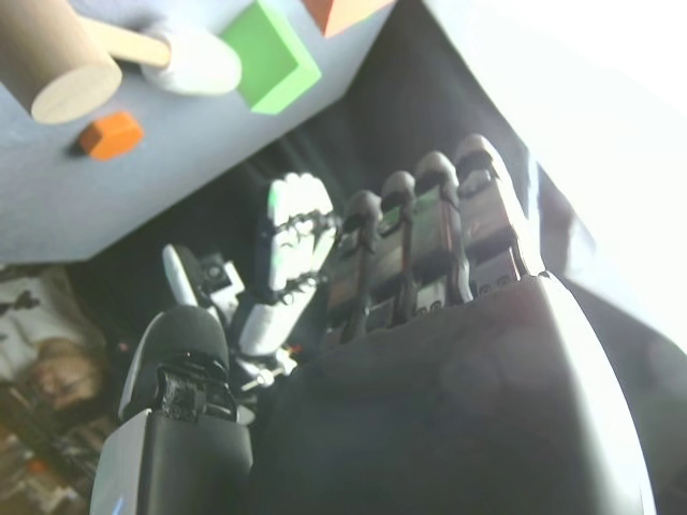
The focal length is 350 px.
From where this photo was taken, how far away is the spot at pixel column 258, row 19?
The spot at pixel column 258, row 19 sits about 29.9 centimeters away.
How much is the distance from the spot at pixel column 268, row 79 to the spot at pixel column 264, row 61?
1.5 centimeters
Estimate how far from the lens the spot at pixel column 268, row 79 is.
I'd estimate 31.6 centimeters.
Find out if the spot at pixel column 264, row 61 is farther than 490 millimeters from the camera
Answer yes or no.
No
